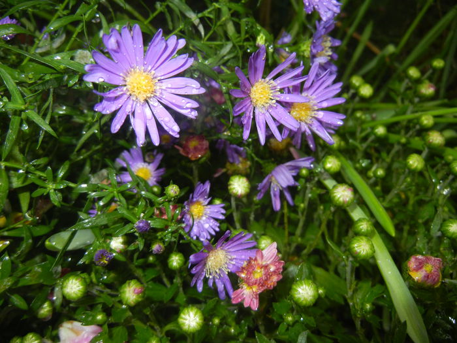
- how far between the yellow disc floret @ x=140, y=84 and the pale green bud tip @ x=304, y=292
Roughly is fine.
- Around 80 millimetres.
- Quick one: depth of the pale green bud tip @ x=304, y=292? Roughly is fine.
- Around 143 millimetres.
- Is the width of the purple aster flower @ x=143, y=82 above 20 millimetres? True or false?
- True.
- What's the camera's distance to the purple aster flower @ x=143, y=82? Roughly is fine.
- Around 149 millimetres.
